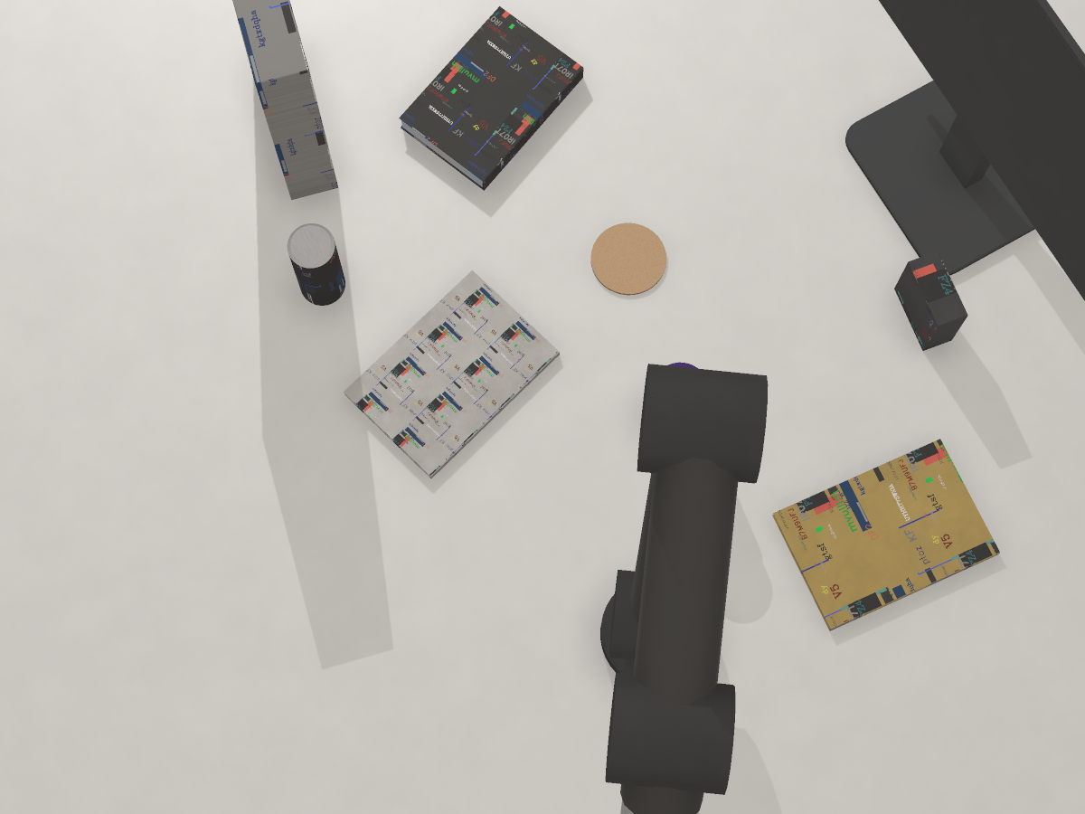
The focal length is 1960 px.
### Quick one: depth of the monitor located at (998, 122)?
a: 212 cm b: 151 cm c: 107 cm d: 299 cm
a

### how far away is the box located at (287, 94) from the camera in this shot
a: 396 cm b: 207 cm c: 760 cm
b

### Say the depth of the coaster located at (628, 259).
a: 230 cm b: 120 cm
a

